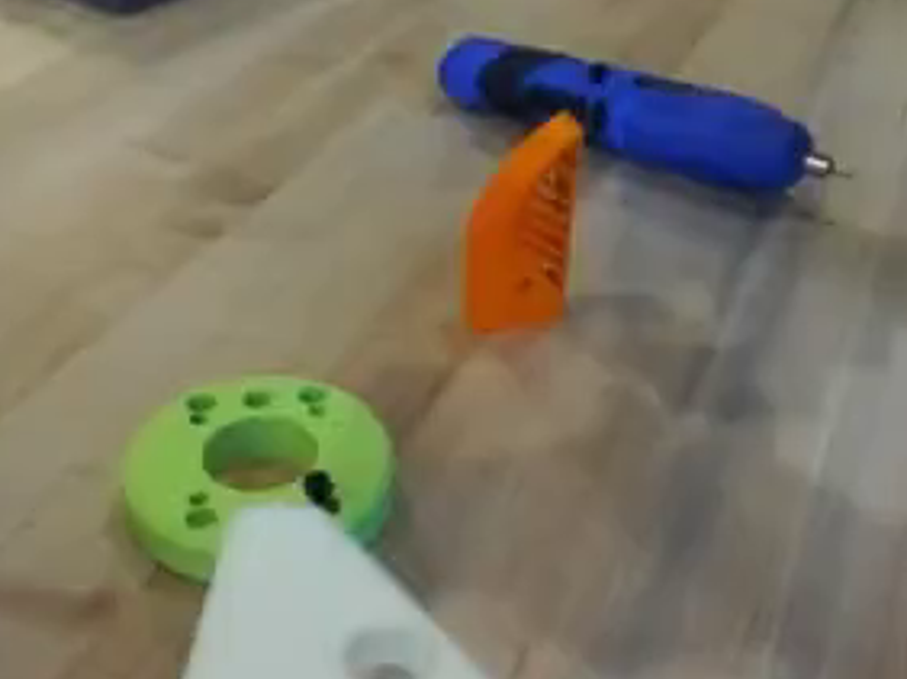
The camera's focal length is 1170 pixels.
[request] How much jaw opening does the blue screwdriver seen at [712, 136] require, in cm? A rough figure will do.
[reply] 4 cm.
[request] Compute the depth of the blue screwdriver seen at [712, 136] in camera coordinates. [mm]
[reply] 585 mm.
